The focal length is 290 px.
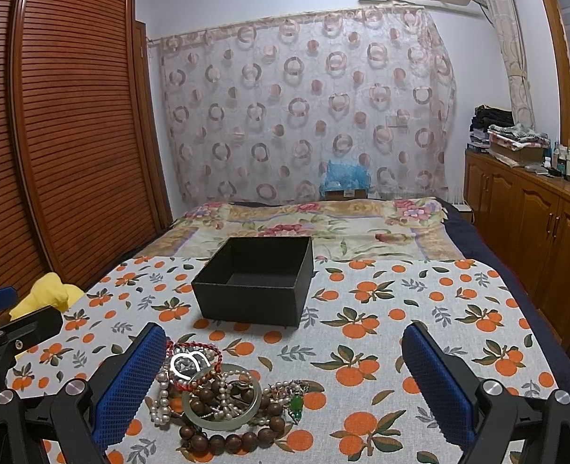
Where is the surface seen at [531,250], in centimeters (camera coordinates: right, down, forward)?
(129.5, 7.6, 110.6)

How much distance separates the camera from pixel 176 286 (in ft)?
1.428

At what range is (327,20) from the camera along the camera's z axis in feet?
5.661

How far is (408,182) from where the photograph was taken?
6.774 ft

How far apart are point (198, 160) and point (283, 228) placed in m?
1.300

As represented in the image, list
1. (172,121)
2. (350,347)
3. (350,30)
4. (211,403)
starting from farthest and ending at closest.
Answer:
(172,121) → (350,30) → (350,347) → (211,403)

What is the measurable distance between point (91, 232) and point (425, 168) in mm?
2162

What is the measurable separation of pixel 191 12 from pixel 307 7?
0.959m

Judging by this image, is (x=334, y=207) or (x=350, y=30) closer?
(x=334, y=207)

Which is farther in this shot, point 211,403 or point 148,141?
point 148,141

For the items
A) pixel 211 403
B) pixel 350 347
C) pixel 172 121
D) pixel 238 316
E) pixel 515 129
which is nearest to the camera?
pixel 211 403

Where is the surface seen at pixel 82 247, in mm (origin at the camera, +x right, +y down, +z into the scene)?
(-787, 49, 924)

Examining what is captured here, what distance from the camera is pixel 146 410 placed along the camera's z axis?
0.222 m

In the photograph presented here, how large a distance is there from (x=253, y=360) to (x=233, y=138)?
2128mm

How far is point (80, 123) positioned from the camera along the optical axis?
34.68 inches

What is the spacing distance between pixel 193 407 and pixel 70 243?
3.217 feet

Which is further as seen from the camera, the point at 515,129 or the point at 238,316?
the point at 515,129

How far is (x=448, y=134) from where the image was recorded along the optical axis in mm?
1901

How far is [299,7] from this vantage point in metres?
1.722

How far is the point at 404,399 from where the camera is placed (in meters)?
0.212

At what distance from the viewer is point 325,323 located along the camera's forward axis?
324 mm

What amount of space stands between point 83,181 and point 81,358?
0.915m

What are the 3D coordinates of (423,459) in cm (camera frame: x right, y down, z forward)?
(10.9, 17.5, 15.3)
